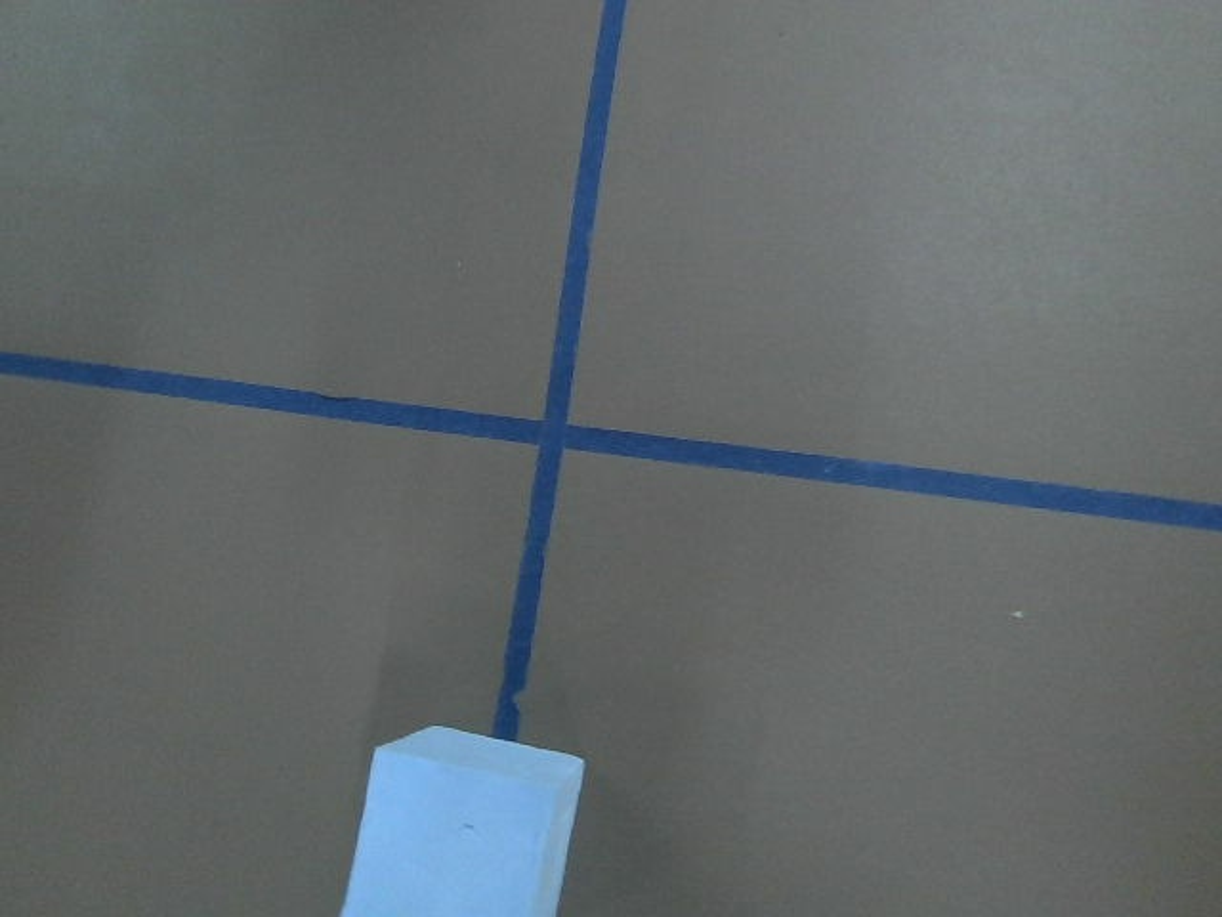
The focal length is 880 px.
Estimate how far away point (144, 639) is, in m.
0.360
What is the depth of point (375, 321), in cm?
37.3
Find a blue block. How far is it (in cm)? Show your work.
Position in the image: (468, 812)
Opposite edges: (363, 816), (565, 854)
Span in pixels = √((565 − 363)² + (854 − 816)²) = 206 px
Real span ≈ 6.4 cm
Distance = focal length × real span ÷ span in pixels = 880 × 6.4 ÷ 206 = 27.3 cm
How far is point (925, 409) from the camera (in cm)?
33.9
